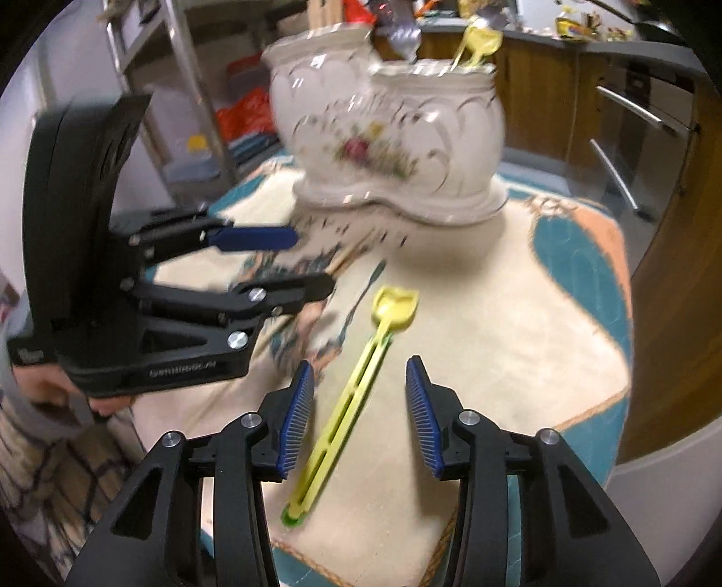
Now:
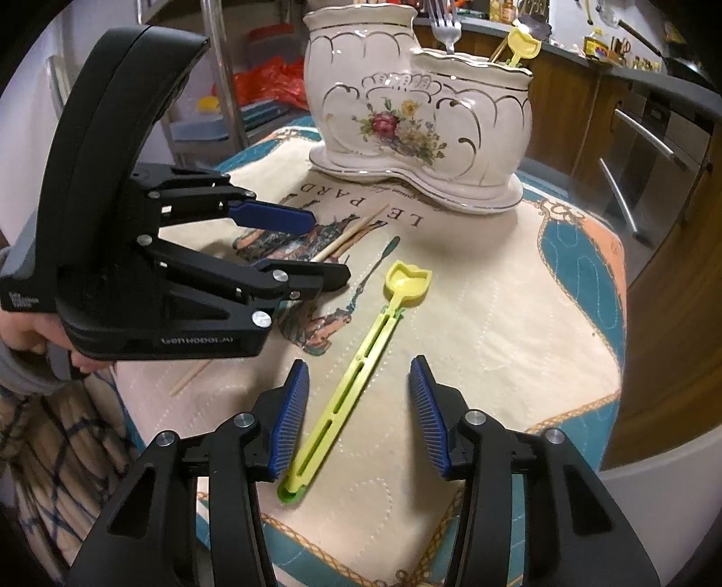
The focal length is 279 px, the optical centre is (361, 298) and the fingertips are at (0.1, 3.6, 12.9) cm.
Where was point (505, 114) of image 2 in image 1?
[471, 118]
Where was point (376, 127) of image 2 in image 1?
[348, 153]
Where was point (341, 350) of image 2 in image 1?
[333, 382]
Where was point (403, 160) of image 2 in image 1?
[380, 182]
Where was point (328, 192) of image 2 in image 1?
[315, 222]
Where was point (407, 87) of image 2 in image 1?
[369, 109]
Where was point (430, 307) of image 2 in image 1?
[419, 328]
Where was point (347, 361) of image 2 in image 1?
[339, 392]
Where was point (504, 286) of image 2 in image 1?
[495, 296]
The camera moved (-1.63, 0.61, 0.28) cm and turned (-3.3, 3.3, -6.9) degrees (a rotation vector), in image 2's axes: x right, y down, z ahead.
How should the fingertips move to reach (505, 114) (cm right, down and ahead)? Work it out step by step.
In image 1: (471, 118)
Lens distortion: too large to triangulate
Depth ≈ 11.8 cm
Right of the camera ≈ 8.3 cm
Down from the camera ≈ -10.6 cm
Offset = (right, down, depth) - fingertips = (8.3, -10.6, 11.8) - (0.1, 3.6, 12.9) = (8.2, -14.2, -1.1) cm
Is that point where the fingertips would close? no
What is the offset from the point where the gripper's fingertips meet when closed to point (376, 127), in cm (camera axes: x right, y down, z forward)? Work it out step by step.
In image 1: (348, 153)
Lens distortion: large, but it mostly cancels out here
With the camera's turn undone = (348, 153) rotated by (3.3, -3.3, 6.9) degrees = (350, 130)
Parallax in x = 350 - 376 = -26 px
Pixels from centre = 350 - 361 = -11 px
Depth = (focal length · move right - pixels from centre · move ahead) / parallax = (279 · (-1.63) - (-11) · 0.28) / (-26) = (-454.77 - (-3.08)) / (-26) = -451.69 / (-26) = 17.4 cm
Right of the camera ≈ 1.1 cm
Down from the camera ≈ -12.4 cm
Offset = (right, down, depth) - fingertips = (1.1, -12.4, 17.4) - (0.1, 3.6, 12.9) = (1.0, -16.0, 4.5) cm
Is that point where the fingertips would close? no
